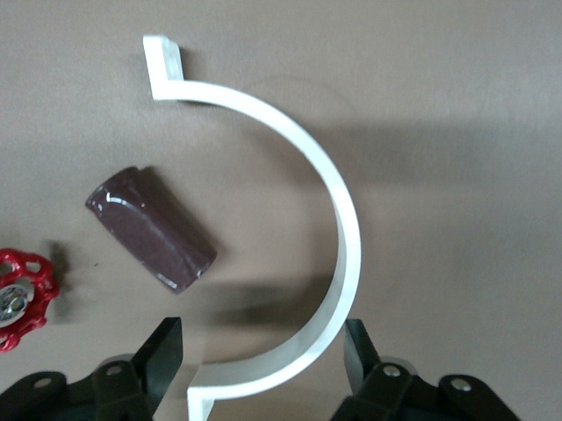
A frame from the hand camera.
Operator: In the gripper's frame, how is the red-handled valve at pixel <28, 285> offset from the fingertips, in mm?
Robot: Using the gripper's own axes, the move from the fingertips to the red-handled valve at pixel <28, 285> is 121 mm to the left, 25 mm up and 12 mm forward.
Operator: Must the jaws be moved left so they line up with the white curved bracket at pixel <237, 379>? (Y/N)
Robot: Y
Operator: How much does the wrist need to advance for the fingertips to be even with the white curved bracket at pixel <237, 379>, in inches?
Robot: The approach depth from the fingertips to the white curved bracket at pixel <237, 379> is about 0.7 in.
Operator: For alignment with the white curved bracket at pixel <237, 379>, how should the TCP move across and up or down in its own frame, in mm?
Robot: The sideways and vertical offset from the gripper's axis to the white curved bracket at pixel <237, 379> is 15 mm to the left and 30 mm down.
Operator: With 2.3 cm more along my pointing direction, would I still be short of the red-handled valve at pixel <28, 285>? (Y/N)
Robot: N
